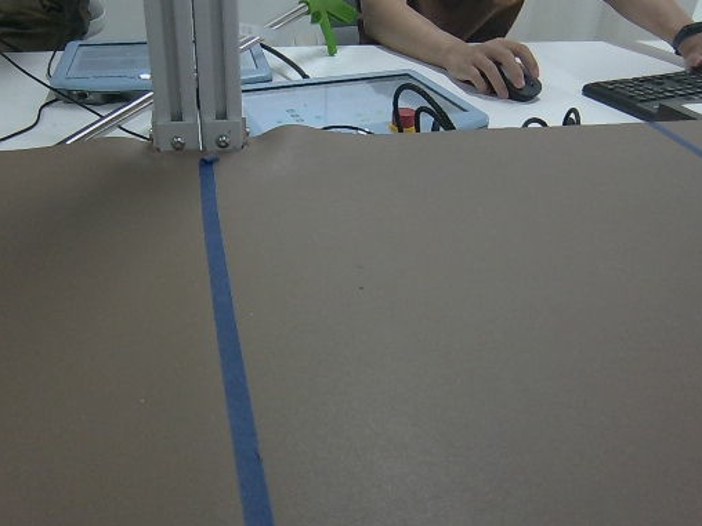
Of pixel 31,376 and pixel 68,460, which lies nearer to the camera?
pixel 68,460
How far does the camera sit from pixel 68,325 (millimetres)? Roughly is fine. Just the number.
309
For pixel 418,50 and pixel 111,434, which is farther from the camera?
pixel 418,50
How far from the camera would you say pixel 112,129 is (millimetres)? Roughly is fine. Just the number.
771
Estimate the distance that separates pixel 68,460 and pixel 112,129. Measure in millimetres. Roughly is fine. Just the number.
607
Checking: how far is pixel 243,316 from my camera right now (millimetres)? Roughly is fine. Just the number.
322
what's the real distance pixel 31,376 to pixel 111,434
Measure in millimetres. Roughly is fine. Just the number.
55
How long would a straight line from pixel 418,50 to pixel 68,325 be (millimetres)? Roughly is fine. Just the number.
877
